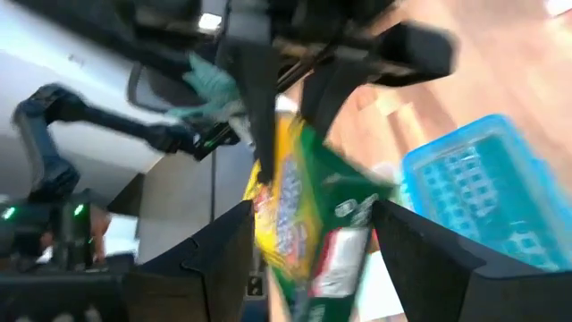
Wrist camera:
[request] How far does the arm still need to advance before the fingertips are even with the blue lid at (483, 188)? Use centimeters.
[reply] Still 22.2 centimeters.
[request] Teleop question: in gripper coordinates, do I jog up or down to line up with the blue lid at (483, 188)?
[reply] Move the gripper down.
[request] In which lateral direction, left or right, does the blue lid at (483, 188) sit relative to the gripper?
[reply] From what I can see, right.
